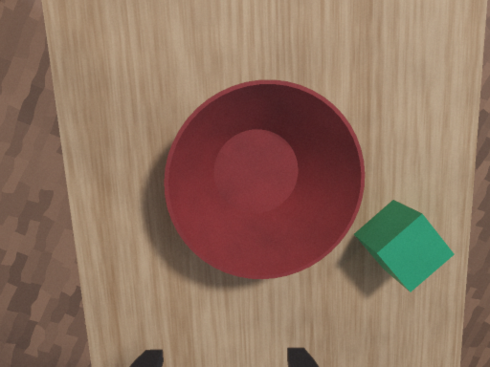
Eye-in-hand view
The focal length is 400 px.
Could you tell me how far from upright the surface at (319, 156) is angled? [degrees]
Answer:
35°
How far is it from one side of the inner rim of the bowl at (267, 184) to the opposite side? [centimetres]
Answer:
14.8 cm
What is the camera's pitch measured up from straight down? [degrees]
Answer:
13°
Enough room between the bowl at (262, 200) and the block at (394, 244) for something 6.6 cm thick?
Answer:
nope
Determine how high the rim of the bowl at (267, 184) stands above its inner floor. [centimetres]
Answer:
5.5 cm
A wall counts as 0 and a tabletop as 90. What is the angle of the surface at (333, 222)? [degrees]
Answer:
31°
